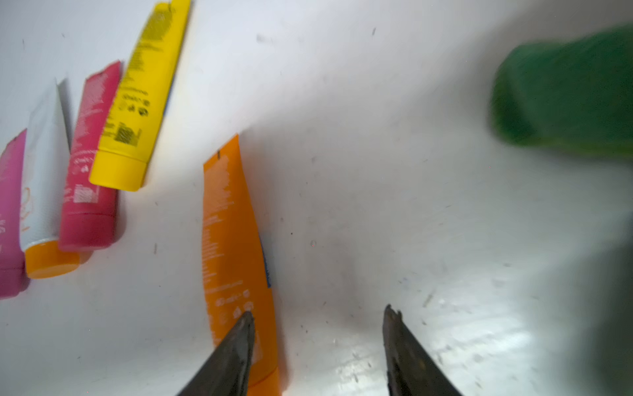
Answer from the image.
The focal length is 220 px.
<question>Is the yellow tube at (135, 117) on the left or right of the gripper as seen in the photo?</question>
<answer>left</answer>
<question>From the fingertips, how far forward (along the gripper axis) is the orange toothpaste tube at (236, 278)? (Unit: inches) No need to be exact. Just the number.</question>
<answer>1</answer>
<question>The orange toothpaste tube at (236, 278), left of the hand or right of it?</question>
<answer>left</answer>
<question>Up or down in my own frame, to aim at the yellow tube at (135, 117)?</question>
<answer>up</answer>
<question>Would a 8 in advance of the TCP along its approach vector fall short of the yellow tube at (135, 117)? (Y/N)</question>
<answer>N</answer>
